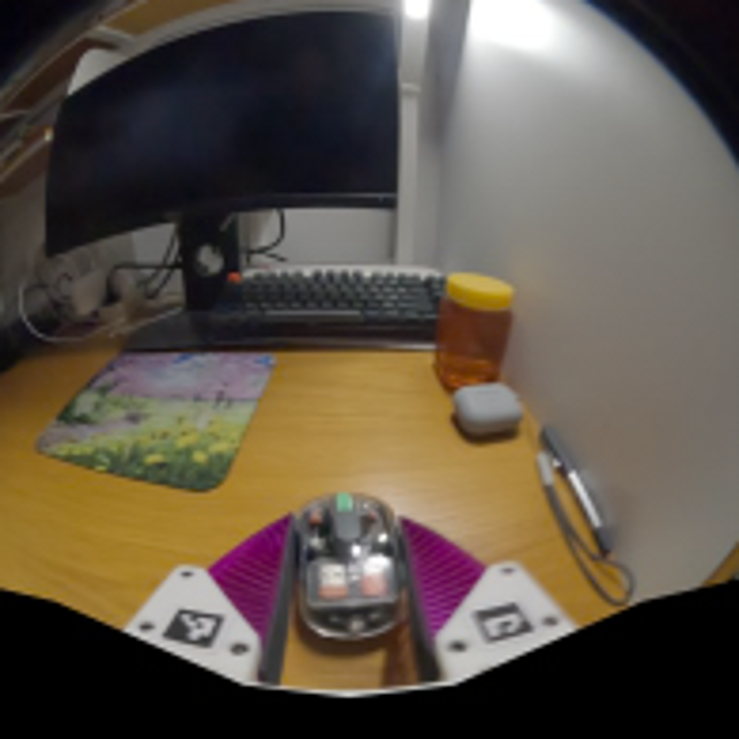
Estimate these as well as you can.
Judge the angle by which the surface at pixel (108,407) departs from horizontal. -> 0°
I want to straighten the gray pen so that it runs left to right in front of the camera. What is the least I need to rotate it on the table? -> 84°
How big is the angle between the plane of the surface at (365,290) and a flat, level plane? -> 14°
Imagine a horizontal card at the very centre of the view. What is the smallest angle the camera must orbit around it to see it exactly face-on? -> 60°
